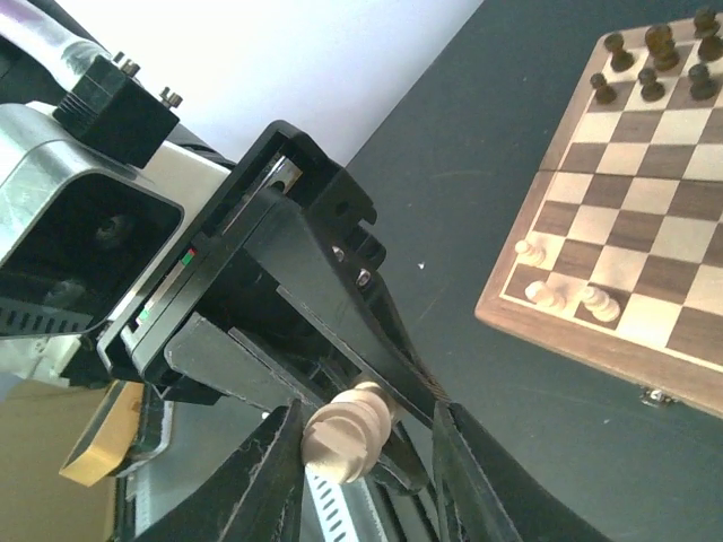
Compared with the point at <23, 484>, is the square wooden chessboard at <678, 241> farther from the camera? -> No
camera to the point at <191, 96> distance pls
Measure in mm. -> 603 millimeters
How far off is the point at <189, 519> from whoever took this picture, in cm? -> 5.2 centimeters
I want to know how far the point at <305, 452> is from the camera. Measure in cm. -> 9.0 centimeters
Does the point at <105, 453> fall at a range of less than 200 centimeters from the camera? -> Yes
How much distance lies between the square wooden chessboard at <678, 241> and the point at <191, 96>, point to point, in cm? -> 58.3 centimeters
